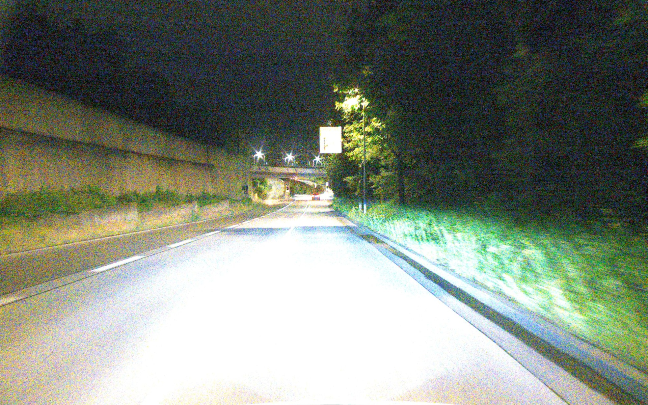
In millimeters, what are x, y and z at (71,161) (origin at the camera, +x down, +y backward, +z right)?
(-1720, -26178, -12384)

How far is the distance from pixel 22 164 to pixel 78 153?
5356mm

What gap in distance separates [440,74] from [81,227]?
48.0ft

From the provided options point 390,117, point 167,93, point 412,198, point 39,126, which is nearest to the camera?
point 390,117

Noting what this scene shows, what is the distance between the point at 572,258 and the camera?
363 inches

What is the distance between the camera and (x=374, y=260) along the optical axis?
555 inches

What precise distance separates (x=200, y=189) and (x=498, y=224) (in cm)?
4389

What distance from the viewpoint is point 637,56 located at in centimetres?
737

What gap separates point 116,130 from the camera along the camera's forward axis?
3272cm

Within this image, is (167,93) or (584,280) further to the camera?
(167,93)

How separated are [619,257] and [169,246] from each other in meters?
13.6

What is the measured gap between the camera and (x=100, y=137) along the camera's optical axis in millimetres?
30227

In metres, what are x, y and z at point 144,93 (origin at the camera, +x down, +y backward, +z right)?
(-12.82, -69.61, -23.65)

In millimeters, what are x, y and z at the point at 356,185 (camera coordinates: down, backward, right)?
(-1077, -43286, 2170)

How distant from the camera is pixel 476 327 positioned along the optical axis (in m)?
6.67

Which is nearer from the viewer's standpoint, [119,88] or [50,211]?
[50,211]

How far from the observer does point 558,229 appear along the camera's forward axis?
10840mm

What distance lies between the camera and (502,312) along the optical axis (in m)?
7.44

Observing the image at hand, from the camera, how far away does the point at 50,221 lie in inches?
780

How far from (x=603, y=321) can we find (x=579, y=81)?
12.6 ft

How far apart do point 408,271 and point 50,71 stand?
37.8 meters

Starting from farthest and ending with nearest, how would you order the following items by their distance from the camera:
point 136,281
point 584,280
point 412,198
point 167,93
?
point 167,93, point 412,198, point 136,281, point 584,280

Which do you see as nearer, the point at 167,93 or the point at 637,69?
the point at 637,69
